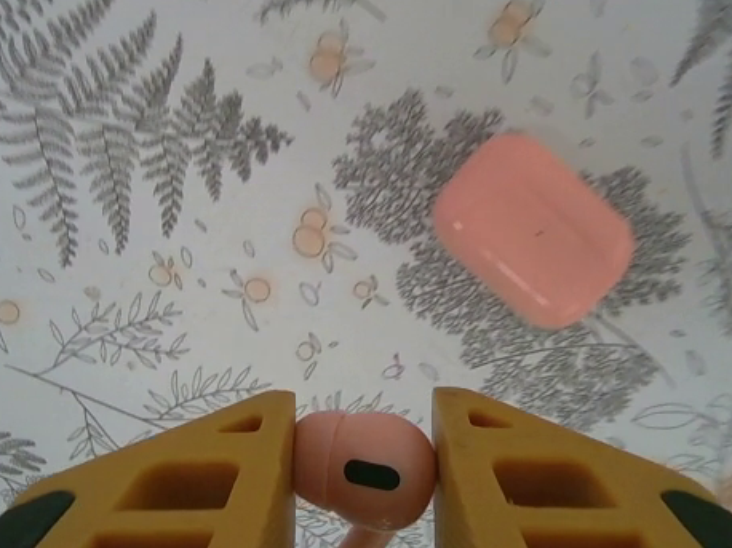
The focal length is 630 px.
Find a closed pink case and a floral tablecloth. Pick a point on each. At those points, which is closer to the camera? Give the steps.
Closed pink case: at (534, 226), depth ≈ 19.1 cm
Floral tablecloth: at (90, 133), depth ≈ 21.8 cm
Compare the depths: 19.1 < 21.8
Closer: closed pink case
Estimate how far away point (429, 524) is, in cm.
21.3
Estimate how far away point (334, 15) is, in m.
0.215
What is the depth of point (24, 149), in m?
0.219
